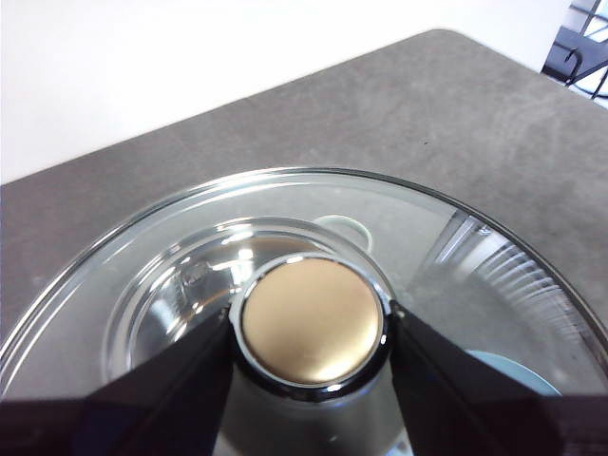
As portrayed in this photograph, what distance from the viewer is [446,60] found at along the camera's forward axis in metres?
0.90

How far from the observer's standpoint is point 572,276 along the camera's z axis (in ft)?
1.80

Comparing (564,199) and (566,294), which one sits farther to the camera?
(564,199)

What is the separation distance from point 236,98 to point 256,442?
748 millimetres

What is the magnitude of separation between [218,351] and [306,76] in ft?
2.66

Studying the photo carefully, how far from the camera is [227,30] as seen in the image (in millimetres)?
699

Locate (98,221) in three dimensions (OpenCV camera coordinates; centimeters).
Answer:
(-29.2, -0.9, 59.4)

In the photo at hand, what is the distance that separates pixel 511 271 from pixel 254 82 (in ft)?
2.32

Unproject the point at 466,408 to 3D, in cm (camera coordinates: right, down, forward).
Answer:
(2.8, 3.2, 7.7)

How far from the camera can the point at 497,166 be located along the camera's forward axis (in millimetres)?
683

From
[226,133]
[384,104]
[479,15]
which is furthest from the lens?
[479,15]

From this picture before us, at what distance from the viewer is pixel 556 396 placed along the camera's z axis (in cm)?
5.8

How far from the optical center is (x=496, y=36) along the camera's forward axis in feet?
3.91

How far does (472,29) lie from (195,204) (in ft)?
3.71

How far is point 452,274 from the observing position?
0.19m

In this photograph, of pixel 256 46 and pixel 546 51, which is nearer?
pixel 256 46

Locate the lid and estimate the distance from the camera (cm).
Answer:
(284, 313), 10.9 cm

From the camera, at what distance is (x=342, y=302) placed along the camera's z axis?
0.362ft
